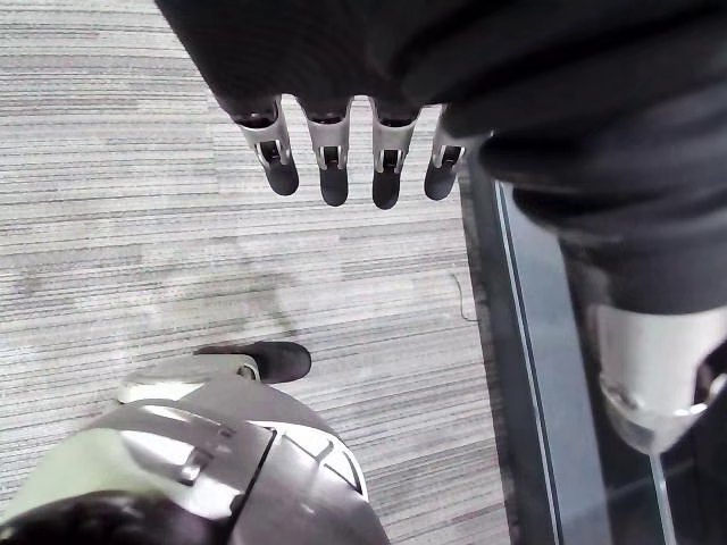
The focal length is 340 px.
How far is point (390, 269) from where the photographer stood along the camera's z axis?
618mm

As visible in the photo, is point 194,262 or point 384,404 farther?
point 384,404

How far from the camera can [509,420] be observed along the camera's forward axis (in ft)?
2.09

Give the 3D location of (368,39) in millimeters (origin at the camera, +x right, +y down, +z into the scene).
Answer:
(-1, -45, 64)

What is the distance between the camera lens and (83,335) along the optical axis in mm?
493

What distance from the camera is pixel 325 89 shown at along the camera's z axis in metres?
0.08

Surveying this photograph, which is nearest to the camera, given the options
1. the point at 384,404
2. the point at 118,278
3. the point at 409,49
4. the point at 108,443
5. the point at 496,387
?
the point at 409,49

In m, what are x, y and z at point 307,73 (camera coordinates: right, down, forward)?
(-0.014, -0.045, 0.075)

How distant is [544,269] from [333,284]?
13.69 inches

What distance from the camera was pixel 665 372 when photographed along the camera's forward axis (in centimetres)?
8.3

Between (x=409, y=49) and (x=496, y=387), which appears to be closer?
(x=409, y=49)

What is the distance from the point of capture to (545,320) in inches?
21.77

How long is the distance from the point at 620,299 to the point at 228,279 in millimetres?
552

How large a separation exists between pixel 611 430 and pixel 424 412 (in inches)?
11.99

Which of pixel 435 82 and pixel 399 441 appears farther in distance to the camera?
pixel 399 441

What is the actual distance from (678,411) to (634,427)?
0.046ft

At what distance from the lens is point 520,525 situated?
64.6 centimetres

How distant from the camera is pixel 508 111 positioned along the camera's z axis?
6.1 cm

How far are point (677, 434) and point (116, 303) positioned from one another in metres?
0.62

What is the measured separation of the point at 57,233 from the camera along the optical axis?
1.622ft

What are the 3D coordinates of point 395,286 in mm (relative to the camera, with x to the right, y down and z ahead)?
(41, 9, 618)

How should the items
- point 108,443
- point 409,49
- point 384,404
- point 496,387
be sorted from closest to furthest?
point 409,49 < point 108,443 < point 384,404 < point 496,387

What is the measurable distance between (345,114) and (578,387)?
60.0 cm
